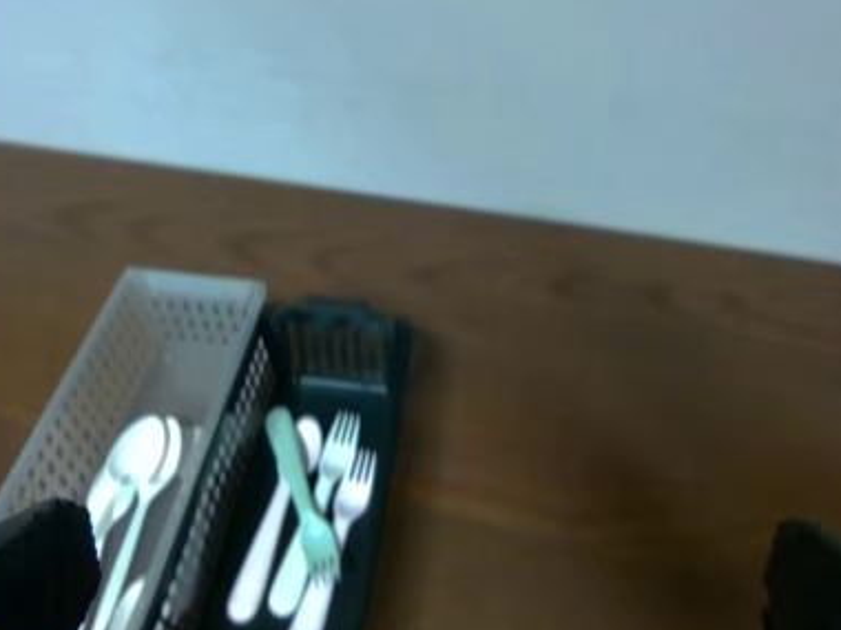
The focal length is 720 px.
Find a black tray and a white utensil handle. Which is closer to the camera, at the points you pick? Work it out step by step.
Black tray: pixel (335, 348), depth ≈ 59.3 cm
White utensil handle: pixel (246, 593), depth ≈ 50.9 cm
Comparison: 50.9 < 59.3
Closer: white utensil handle
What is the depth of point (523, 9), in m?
0.595
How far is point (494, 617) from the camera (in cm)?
50.4
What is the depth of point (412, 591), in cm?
51.7
